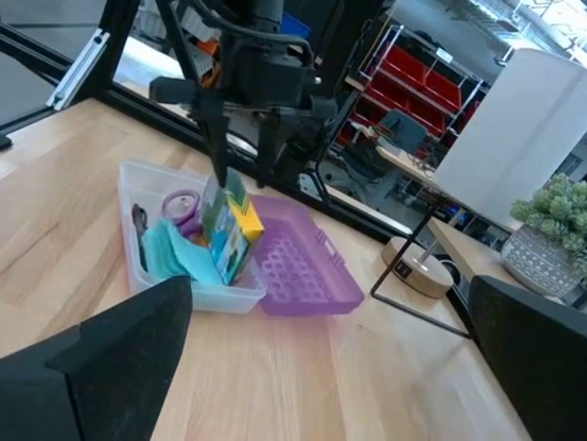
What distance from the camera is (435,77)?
162.38 inches

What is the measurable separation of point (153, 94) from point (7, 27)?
0.50m

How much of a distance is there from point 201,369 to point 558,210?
411mm

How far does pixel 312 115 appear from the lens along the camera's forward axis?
0.40m

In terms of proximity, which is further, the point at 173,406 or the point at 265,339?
the point at 265,339

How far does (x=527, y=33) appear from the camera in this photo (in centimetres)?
409.2

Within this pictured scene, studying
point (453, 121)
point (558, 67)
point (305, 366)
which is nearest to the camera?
point (305, 366)

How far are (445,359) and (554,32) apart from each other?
15.539ft

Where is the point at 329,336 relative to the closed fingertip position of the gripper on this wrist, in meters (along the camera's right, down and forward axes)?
(0.030, 0.111, 0.335)

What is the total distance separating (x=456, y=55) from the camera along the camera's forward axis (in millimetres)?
4305

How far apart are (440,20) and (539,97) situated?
431.0cm

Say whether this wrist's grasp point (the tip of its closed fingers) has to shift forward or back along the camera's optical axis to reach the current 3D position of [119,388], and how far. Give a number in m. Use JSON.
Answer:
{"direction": "back", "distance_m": 0.038}

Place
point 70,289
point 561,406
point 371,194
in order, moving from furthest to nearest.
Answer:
point 371,194 > point 70,289 > point 561,406

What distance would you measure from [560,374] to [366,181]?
3.40 meters

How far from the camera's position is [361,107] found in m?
4.15

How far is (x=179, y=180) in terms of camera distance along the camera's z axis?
0.51 metres

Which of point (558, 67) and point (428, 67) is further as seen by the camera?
point (428, 67)

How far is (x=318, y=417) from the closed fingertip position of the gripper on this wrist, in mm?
275

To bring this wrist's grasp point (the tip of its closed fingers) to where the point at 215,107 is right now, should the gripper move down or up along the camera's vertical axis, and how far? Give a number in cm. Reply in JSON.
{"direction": "up", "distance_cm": 12.0}

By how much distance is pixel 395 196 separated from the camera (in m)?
3.50

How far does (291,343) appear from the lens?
40.1 cm

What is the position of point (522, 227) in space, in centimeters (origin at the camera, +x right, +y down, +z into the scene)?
(28.5, 0.8, 48.9)

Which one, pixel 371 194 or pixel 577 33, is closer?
pixel 371 194

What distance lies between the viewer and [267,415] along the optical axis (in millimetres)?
313

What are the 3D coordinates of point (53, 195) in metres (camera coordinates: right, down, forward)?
(-0.245, -0.026, 0.398)

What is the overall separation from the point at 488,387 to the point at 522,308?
21.40 inches

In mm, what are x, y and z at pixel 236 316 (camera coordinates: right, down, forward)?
(-57, 95, 391)
